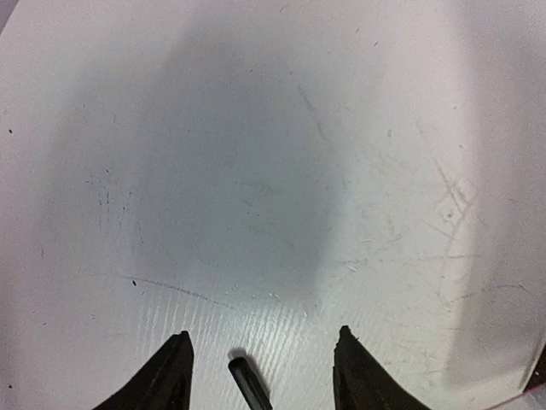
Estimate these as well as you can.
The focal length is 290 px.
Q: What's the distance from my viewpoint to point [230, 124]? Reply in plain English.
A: The distance from the camera to point [230, 124] is 14.7 centimetres.
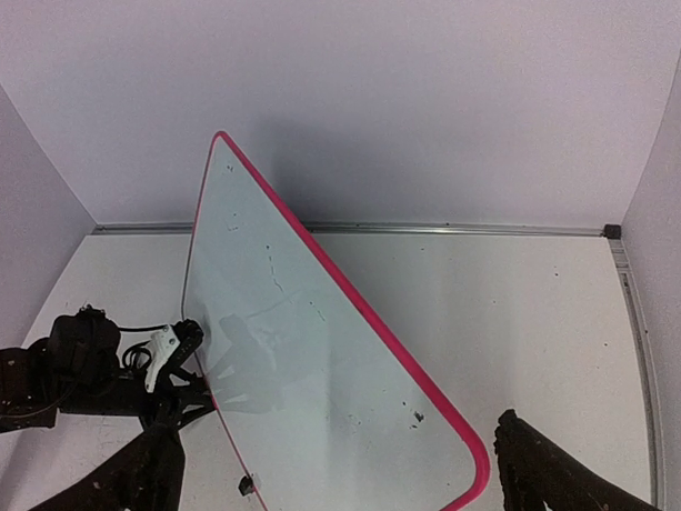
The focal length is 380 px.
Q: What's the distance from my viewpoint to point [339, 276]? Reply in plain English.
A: The distance from the camera to point [339, 276] is 24.3 centimetres.
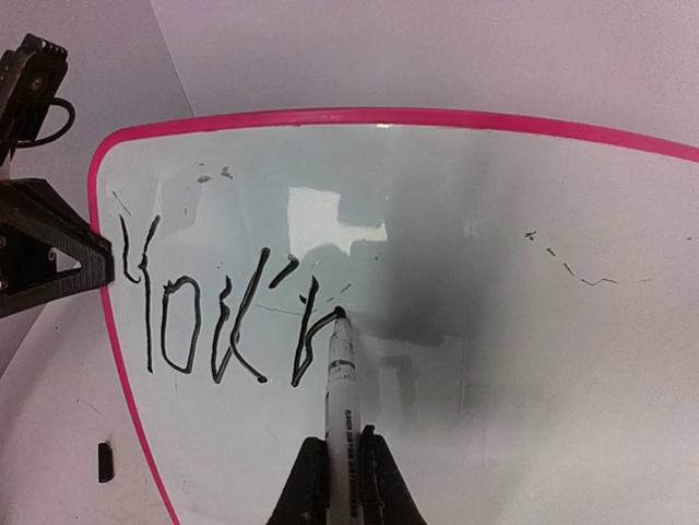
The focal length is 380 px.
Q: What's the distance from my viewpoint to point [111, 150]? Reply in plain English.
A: The distance from the camera to point [111, 150] is 14.1 centimetres.
